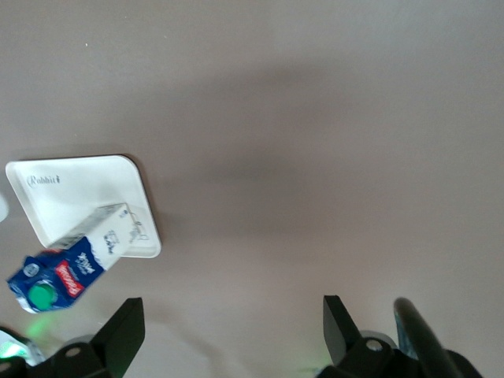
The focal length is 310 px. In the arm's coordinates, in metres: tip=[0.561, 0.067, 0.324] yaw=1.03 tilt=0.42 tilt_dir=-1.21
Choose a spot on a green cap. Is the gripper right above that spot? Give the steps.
Green cap: pixel (41, 294)
Where the gripper would land: (303, 138)
Offset right in the image ≈ -0.334 m
Offset up in the image ≈ -0.190 m
Image right, in the arm's axes = (cos(yaw), sin(yaw)) = (cos(1.03), sin(1.03)) = (0.515, 0.857)
Image up, in the arm's axes = (-sin(yaw), cos(yaw)) = (-0.857, 0.515)
Move = offset right × image right + offset up × image up = -0.334 × (0.515, 0.857) + (-0.190) × (-0.857, 0.515) = (-0.009, -0.384) m
New position = tip + move = (0.561, 0.067) + (-0.009, -0.384) = (0.552, -0.317) m
Length of the move = √((-0.009)² + (-0.384)²) = 0.384 m
Lined up (within 0.02 m)? 0.384 ≥ 0.02, so no
